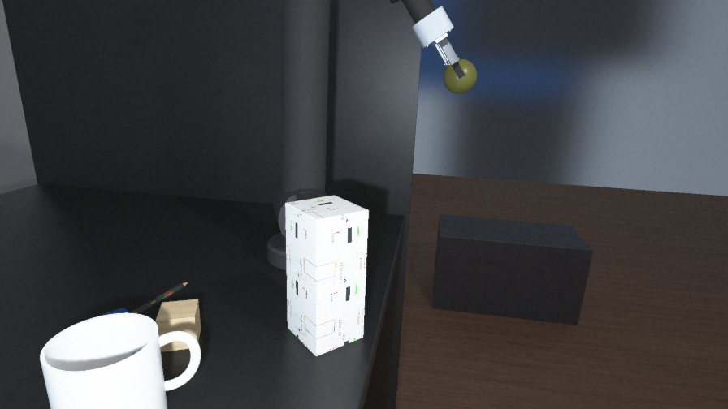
(1) The pencil at pixel 158,299 — depth? Reply in plain English.
Solution: The camera is 62.2 centimeters from the pencil at pixel 158,299.
(2) The ball at pixel 461,82 — depth? Reply in plain English.
Solution: The camera is 75.3 centimeters from the ball at pixel 461,82.
(3) The spot at pixel 370,316 — depth? Reply in plain English.
Solution: The camera is 61.3 centimeters from the spot at pixel 370,316.
(4) The mug at pixel 106,349 — depth? Reply in plain English.
Solution: The camera is 43.3 centimeters from the mug at pixel 106,349.
(5) The block at pixel 179,321 — depth? Reply in plain English.
Solution: The camera is 51.3 centimeters from the block at pixel 179,321.
